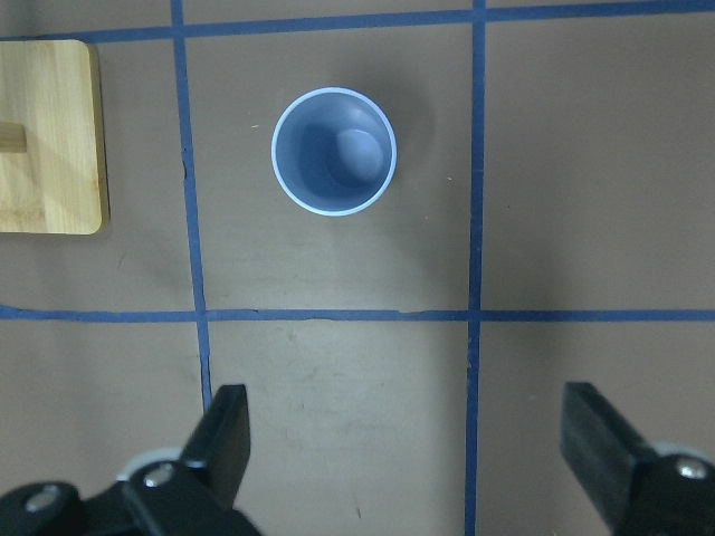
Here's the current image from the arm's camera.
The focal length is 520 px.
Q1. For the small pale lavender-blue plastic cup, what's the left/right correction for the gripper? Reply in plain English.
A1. The horizontal offset in the image from the tool tip to the small pale lavender-blue plastic cup is 0.045 metres to the left.

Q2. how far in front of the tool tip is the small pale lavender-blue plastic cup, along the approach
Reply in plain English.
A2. The forward offset of the small pale lavender-blue plastic cup from the gripper's fingertips along the tool axis is 0.287 metres.

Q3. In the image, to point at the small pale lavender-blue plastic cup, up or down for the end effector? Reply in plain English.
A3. In the gripper's camera frame, the direction toward the small pale lavender-blue plastic cup is up.

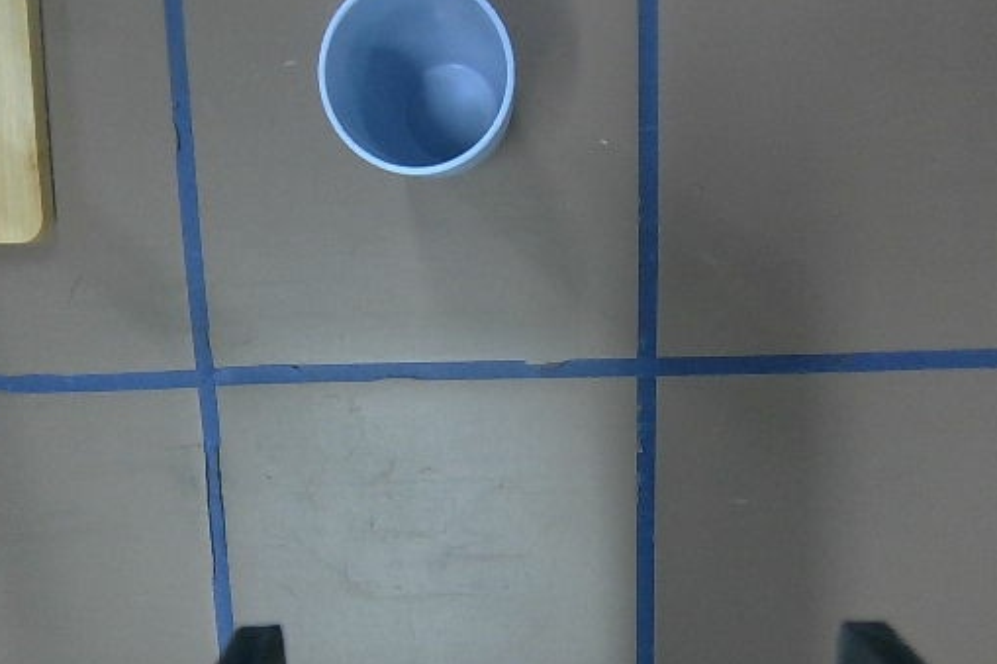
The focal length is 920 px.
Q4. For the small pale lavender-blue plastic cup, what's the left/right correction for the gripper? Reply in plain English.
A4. The horizontal offset in the image from the tool tip to the small pale lavender-blue plastic cup is 0.059 metres to the left.

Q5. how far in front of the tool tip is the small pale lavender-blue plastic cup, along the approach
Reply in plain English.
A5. The forward offset of the small pale lavender-blue plastic cup from the gripper's fingertips along the tool axis is 0.335 metres.

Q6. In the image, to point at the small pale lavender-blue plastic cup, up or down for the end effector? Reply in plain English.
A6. In the gripper's camera frame, the direction toward the small pale lavender-blue plastic cup is up.

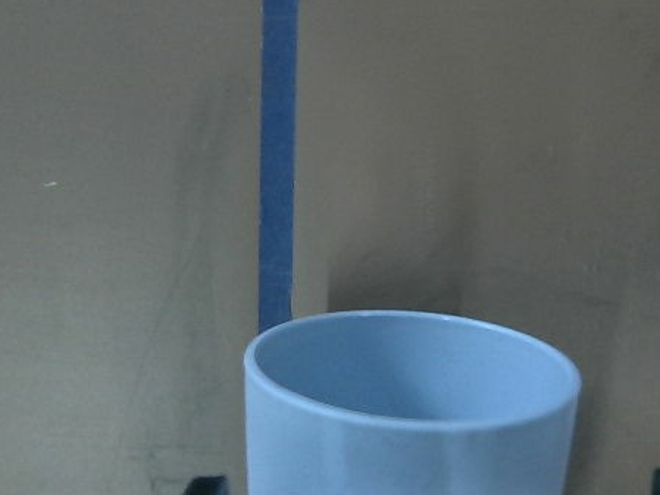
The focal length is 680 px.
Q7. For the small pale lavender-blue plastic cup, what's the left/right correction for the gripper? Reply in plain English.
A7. The horizontal offset in the image from the tool tip to the small pale lavender-blue plastic cup is 0.007 metres to the left.

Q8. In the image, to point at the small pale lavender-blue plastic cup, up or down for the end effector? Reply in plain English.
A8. In the gripper's camera frame, the direction toward the small pale lavender-blue plastic cup is up.

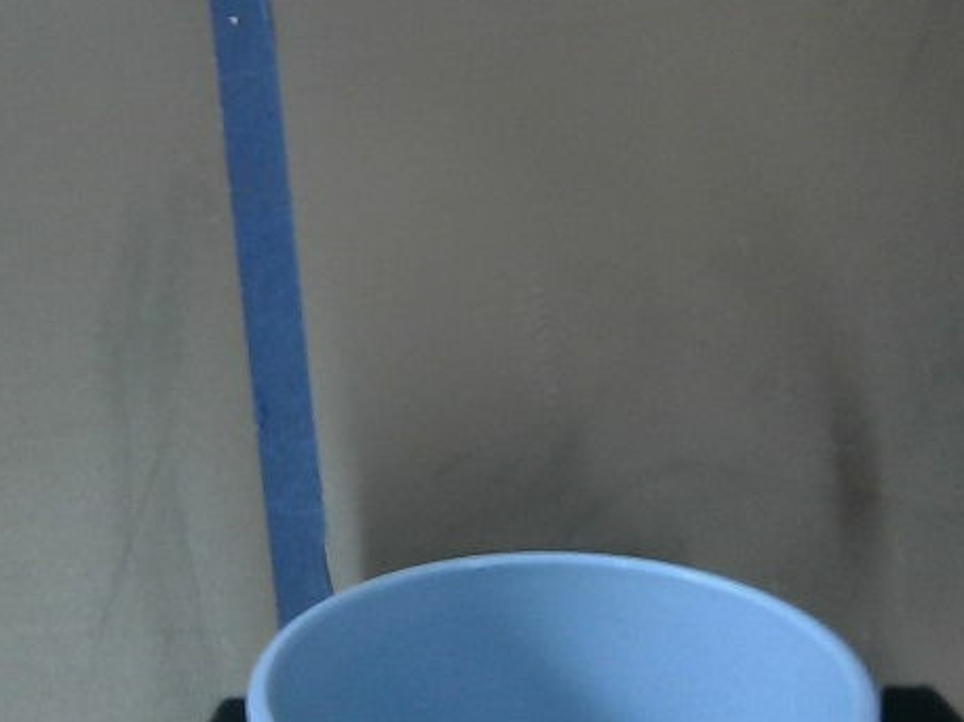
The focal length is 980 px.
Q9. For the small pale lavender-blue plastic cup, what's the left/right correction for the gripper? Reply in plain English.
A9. The horizontal offset in the image from the tool tip to the small pale lavender-blue plastic cup is 0.011 metres to the left.

